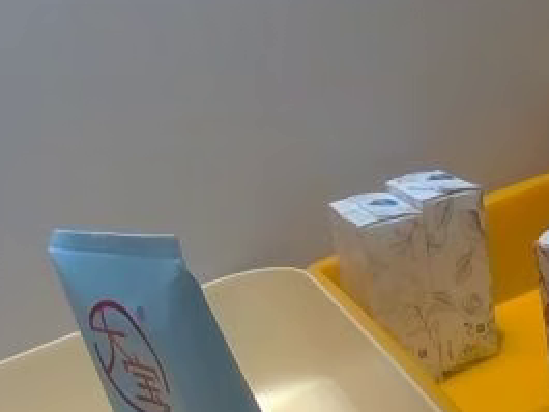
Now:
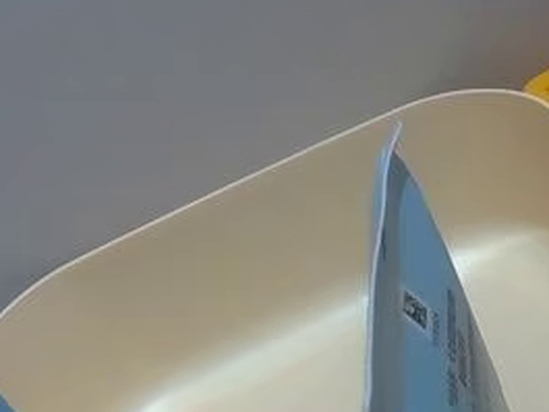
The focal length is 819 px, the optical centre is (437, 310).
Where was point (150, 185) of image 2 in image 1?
[14, 328]
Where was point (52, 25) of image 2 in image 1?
out of view
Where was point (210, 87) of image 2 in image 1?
hidden
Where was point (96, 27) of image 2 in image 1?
out of view
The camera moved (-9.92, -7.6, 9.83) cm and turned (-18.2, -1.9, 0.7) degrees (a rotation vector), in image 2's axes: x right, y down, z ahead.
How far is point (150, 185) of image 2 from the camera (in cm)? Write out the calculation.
Same point in image 1: (14, 328)
Lens distortion: small
Corrected for the turn = (14, 328) rotated by (18.2, 1.9, -0.7) degrees = (29, 68)
Shift in x = 29 - 150 = -121 px
Pixels from centre = 29 - 437 = -408 px
Depth = (focal length * move right - pixels from centre * move ahead) / shift = (819 * (-9.92) - (-408) * 9.83) / (-121) = (-8124.48 - (-4010.64)) / (-121) = -4113.84 / (-121) = 34.0 cm
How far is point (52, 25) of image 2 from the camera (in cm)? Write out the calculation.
Same point in image 1: out of view, so can't triangulate
Depth ~ 28.5 cm
